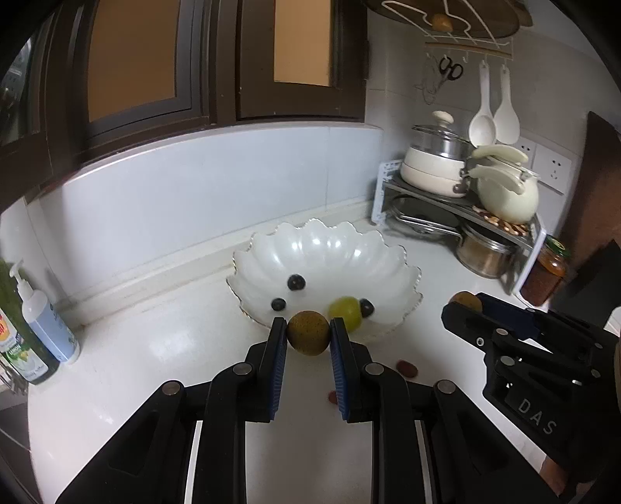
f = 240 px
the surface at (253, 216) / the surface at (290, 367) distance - 11.4 in
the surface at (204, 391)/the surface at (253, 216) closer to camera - the surface at (204, 391)
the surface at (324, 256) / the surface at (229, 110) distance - 13.3 in
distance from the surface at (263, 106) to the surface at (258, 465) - 22.4 in
